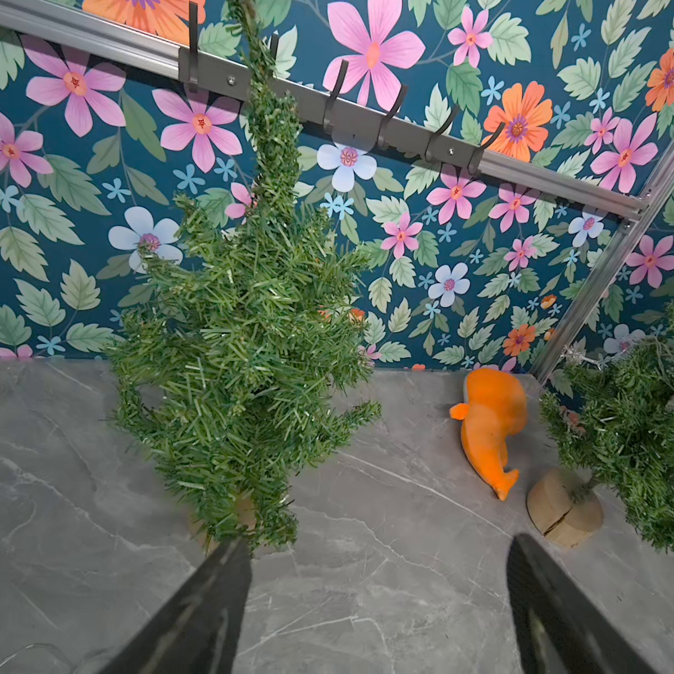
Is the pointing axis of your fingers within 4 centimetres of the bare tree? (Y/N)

N

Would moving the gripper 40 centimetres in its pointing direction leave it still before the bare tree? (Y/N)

N

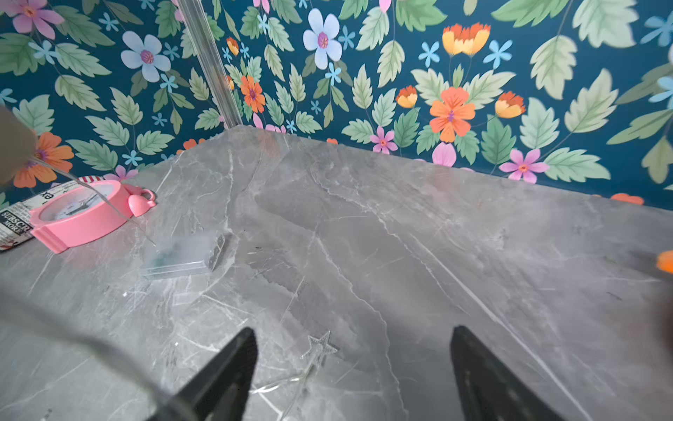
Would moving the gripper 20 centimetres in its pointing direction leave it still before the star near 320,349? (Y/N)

N

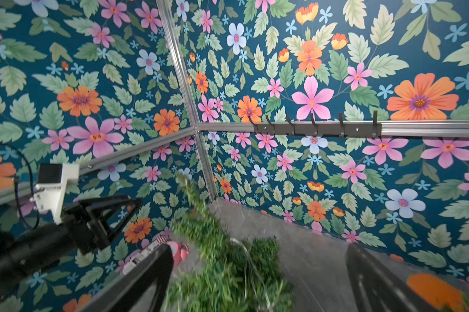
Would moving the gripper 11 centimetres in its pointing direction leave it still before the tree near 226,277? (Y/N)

N

